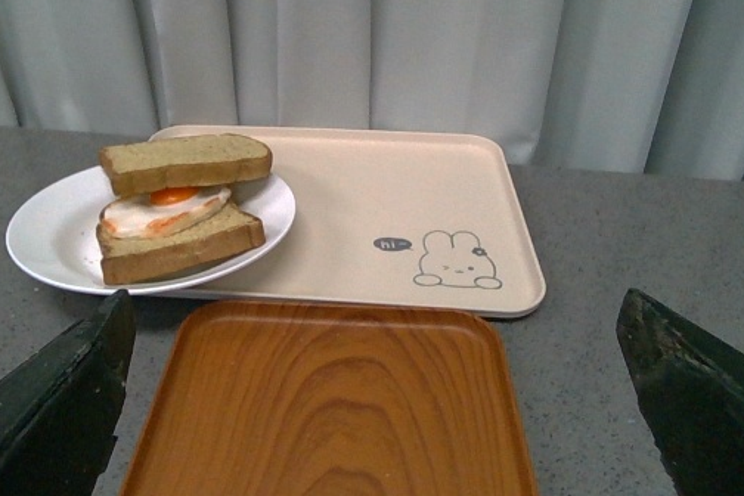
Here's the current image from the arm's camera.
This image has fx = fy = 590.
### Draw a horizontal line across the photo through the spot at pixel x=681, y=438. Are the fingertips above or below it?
above

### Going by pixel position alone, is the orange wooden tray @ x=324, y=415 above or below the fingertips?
below

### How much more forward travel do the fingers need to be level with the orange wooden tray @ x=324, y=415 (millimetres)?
161

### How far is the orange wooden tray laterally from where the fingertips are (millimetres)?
left by 4

